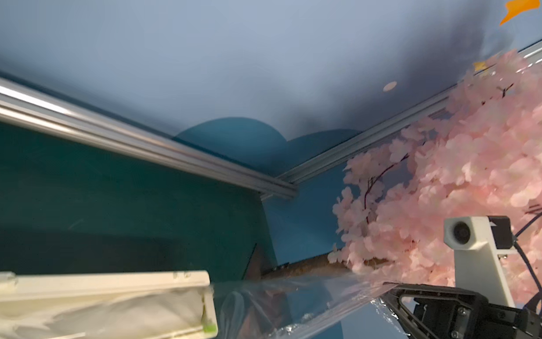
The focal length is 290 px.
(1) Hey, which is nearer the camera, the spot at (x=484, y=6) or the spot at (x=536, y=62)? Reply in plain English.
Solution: The spot at (x=484, y=6) is in front.
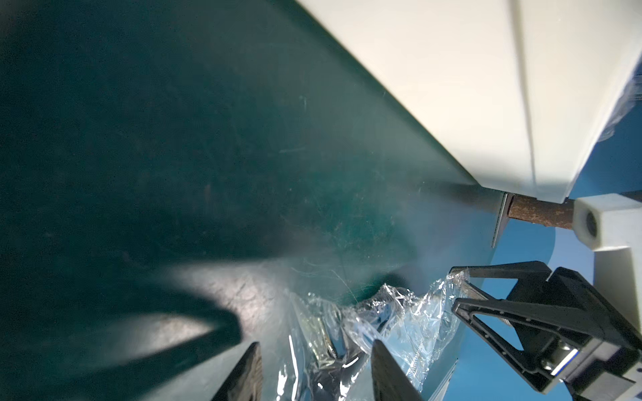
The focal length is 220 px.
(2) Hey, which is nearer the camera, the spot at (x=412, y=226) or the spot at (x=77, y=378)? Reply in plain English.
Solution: The spot at (x=77, y=378) is in front.
